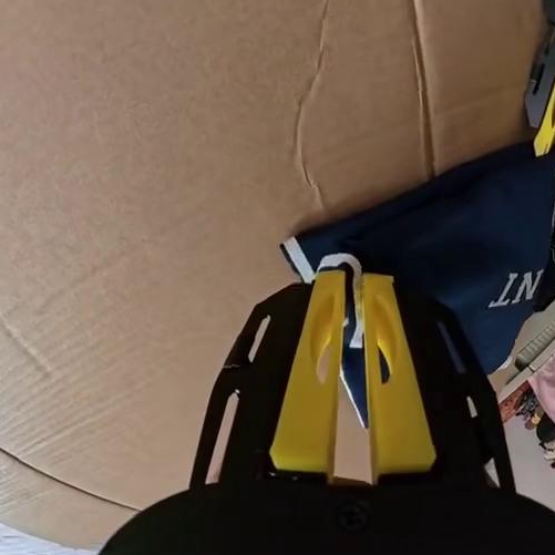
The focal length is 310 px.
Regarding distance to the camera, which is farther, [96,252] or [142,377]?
[142,377]

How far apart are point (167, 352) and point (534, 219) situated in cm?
32.0

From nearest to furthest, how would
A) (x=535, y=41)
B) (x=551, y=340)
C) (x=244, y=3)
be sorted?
(x=244, y=3)
(x=535, y=41)
(x=551, y=340)

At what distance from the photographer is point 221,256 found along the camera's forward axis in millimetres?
192

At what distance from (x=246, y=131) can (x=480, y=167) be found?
0.594 feet

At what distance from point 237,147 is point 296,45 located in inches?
2.44

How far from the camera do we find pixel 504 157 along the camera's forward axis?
0.202m

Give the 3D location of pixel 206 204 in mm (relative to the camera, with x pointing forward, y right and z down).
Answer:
(172, -40, -40)

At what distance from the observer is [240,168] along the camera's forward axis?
0.547ft

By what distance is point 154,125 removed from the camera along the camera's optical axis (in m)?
0.140

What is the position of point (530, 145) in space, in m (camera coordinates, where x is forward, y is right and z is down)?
(0.206, 0.223, -0.124)

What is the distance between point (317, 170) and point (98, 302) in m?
0.158

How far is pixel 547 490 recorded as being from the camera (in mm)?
978

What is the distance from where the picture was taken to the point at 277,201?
18.3cm

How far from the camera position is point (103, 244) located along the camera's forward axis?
16.5cm

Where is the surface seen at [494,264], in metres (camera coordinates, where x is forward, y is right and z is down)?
(0.221, 0.182, -0.012)

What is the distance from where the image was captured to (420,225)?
7.62 inches

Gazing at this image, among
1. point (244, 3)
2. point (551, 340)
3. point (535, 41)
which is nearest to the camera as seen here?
point (244, 3)

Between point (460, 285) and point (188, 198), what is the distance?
203 millimetres

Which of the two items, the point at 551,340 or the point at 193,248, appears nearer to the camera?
the point at 193,248

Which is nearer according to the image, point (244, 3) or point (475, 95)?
point (244, 3)

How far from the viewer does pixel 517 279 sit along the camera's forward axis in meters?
0.242

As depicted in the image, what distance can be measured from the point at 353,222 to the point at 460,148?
112 millimetres
